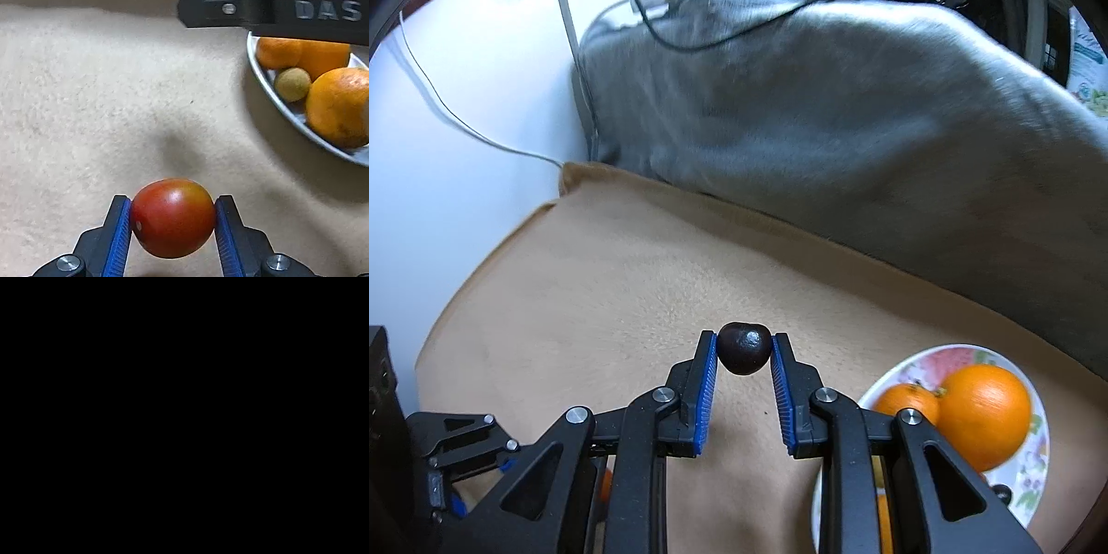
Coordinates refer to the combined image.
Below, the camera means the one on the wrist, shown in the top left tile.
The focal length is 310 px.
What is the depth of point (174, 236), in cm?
10.6
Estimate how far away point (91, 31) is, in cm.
24.0
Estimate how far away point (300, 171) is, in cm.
21.0
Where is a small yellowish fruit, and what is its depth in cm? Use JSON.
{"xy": [292, 83], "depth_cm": 22.1}
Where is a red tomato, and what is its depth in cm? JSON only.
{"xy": [172, 217], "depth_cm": 10.6}
